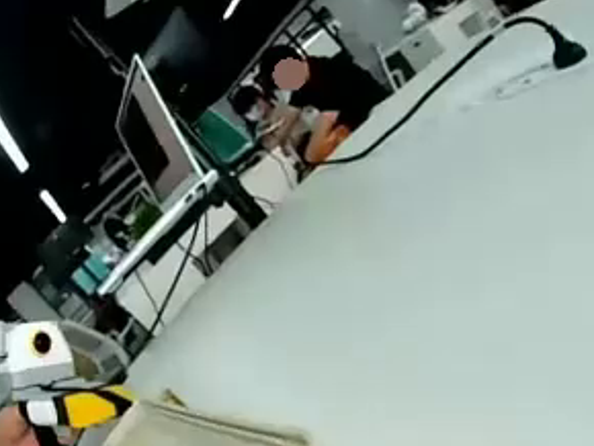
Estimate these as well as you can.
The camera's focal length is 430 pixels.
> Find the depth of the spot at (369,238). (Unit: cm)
33.9 centimetres
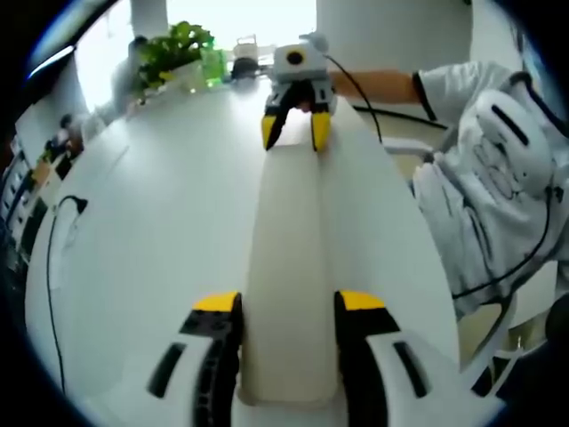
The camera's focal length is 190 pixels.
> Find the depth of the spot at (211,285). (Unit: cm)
14.2 centimetres
